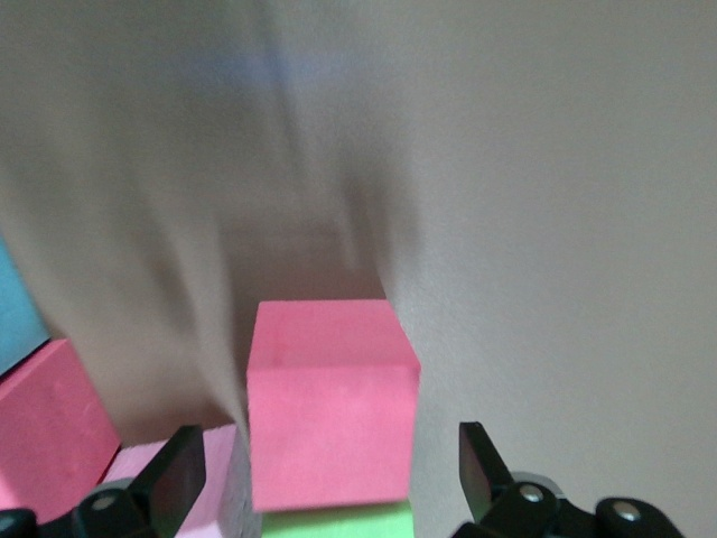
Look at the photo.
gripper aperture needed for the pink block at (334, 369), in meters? 0.058 meters
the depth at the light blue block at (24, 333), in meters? 0.178 meters
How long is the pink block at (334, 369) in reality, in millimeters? 82 millimeters
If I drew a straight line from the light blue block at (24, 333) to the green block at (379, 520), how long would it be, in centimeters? 16.4 centimeters
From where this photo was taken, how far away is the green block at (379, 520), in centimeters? 16.9 centimeters
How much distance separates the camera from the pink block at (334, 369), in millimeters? 147 millimeters
